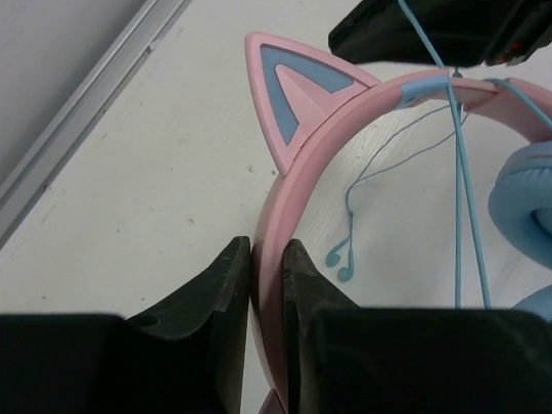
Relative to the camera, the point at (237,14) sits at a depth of 49.1 cm.
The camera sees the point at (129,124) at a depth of 47.0 cm.
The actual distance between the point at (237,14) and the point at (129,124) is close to 18.9 cm.
